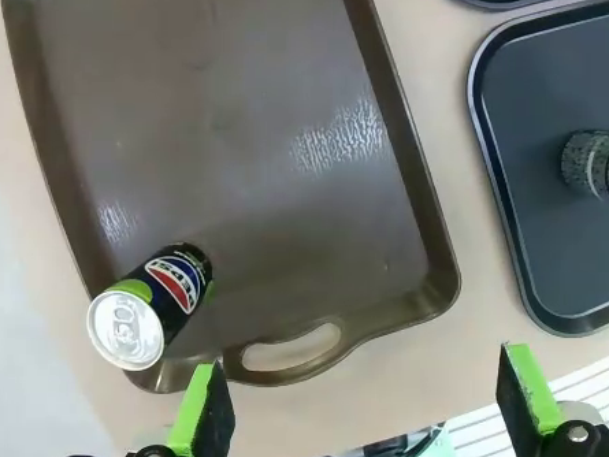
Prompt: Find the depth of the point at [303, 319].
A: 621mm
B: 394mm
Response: B

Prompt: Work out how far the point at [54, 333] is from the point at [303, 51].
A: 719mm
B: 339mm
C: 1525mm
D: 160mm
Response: B

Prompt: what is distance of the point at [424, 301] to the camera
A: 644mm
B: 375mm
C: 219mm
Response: B

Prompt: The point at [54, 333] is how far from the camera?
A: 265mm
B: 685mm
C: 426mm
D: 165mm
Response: C

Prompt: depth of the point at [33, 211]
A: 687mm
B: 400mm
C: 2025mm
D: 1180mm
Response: B

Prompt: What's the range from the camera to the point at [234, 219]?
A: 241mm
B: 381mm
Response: B

